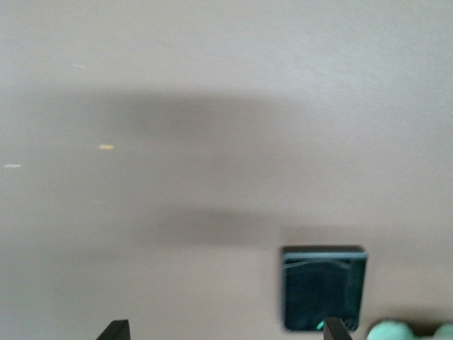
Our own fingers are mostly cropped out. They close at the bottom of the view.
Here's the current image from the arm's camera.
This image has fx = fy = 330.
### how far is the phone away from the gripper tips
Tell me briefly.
About 5.6 inches from the phone.

